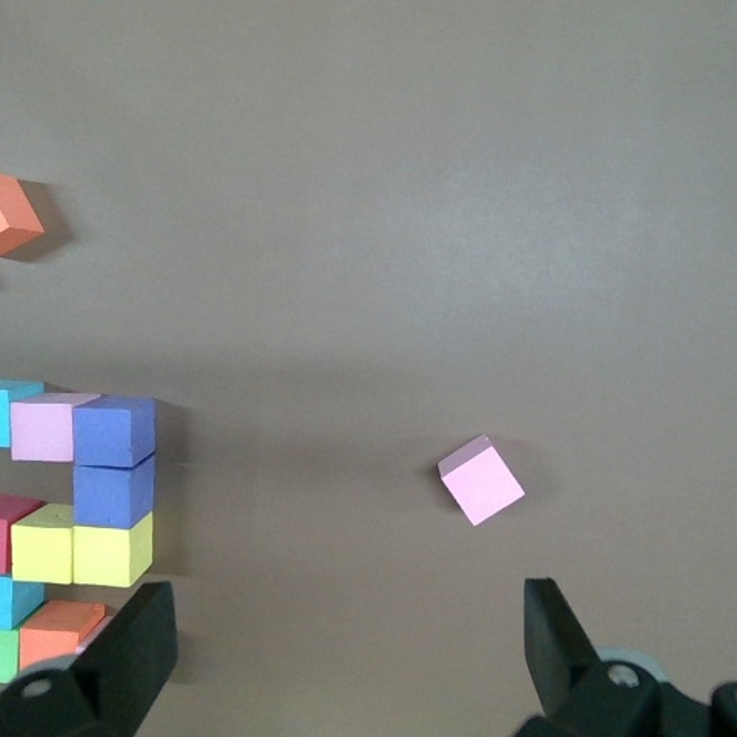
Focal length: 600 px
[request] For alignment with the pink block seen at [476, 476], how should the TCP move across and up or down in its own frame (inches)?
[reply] It's 3.9 in to the right and 3.6 in down.
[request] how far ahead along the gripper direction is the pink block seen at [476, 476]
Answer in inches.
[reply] Roughly 16.0 in ahead of the tips.
